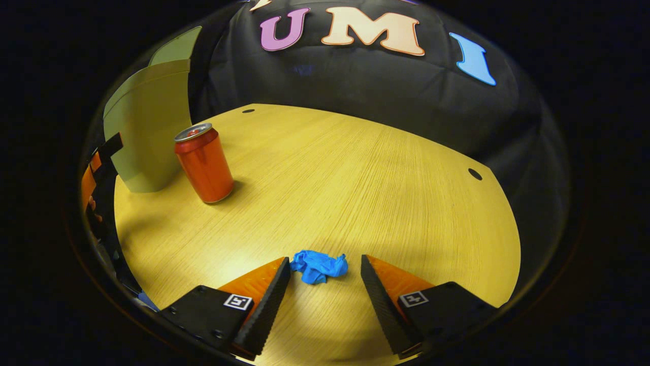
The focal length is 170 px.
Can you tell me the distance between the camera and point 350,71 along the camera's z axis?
43.3 centimetres

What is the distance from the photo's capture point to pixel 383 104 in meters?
0.48

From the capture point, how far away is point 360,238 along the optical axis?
174 mm

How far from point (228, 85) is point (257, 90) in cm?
33.8

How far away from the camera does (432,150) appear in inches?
15.93

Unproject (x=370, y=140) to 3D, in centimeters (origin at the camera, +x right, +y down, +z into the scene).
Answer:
(12.0, -14.7, 40.8)

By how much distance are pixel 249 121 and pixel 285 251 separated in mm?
570

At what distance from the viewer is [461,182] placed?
0.28 metres

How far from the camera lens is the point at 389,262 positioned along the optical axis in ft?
0.49

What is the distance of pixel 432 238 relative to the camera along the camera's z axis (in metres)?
0.17

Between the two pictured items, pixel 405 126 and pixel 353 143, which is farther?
pixel 405 126

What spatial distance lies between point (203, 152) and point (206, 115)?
1152 millimetres

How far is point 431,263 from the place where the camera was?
5.61 inches

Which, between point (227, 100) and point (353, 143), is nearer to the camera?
point (353, 143)

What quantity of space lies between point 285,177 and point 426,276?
26.1 centimetres

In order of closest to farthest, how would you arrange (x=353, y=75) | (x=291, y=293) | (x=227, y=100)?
(x=291, y=293), (x=353, y=75), (x=227, y=100)

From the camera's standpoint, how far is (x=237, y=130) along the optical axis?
1.462ft

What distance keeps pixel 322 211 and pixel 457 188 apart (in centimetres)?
29.9

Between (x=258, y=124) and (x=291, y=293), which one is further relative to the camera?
(x=258, y=124)

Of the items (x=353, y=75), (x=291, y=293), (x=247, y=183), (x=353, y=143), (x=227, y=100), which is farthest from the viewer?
(x=227, y=100)

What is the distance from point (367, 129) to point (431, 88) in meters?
0.30

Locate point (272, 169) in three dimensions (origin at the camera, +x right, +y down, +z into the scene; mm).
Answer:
(-99, -39, 279)

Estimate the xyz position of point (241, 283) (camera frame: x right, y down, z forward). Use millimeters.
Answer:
(-60, 76, 80)
